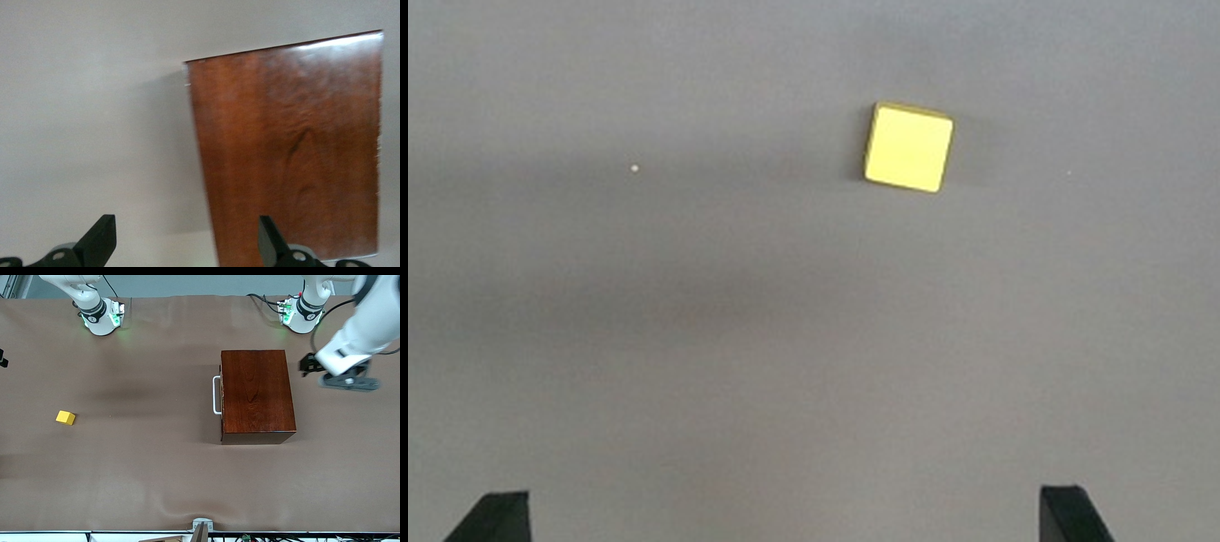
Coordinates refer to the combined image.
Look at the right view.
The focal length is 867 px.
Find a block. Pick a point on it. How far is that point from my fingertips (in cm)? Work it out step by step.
Where the fingertips would meet: at (787, 505), depth: about 16.4 cm
Block: at (906, 150), depth: about 56.9 cm
Forward = object depth - fingertip depth = 56.9 - 16.4 = 40.5 cm
Right of the fingertips: about 5.2 cm
Down from the fingertips: about -8.6 cm
Straight-line distance = sqrt(forward^2 + right^2 + down^2) = sqrt(40.5^2 + 5.2^2 + (-8.6)^2) = 41.7 cm
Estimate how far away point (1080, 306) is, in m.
0.640
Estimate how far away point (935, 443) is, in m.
0.662
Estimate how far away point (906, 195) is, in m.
0.626
